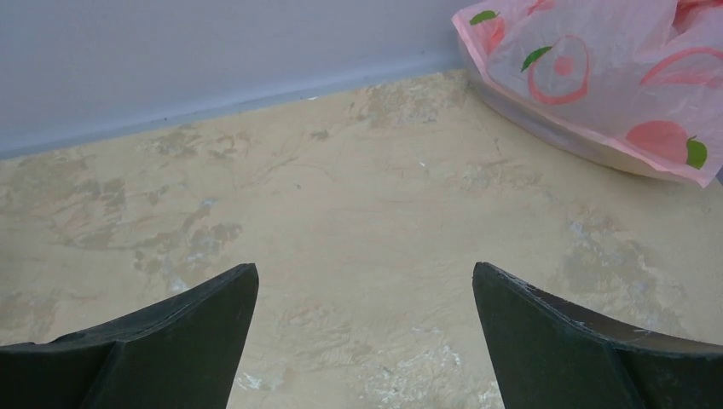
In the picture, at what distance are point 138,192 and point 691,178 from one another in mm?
583

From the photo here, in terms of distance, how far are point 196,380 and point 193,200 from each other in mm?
391

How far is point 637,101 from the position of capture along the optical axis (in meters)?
0.297

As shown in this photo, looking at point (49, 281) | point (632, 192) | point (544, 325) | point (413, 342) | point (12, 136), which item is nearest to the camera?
point (544, 325)

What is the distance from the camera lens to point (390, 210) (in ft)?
1.322

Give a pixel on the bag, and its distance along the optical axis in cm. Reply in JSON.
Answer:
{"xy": [588, 85], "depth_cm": 31.6}

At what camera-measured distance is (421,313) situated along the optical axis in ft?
1.135

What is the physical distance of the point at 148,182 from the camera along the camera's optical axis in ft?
1.534

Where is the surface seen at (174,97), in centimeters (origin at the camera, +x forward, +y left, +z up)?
(51.9, 27.4, 15.8)

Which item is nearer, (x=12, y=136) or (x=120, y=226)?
(x=120, y=226)

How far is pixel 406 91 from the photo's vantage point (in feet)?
1.595

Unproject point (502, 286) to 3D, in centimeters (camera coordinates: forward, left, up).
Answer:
(11.6, -4.2, -2.4)

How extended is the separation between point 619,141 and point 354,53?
333 millimetres

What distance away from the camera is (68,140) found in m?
0.531

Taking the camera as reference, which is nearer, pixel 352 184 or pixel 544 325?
pixel 544 325

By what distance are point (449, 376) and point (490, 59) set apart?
32.0 cm

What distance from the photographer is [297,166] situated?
1.474 ft

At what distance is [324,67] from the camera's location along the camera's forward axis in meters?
0.512
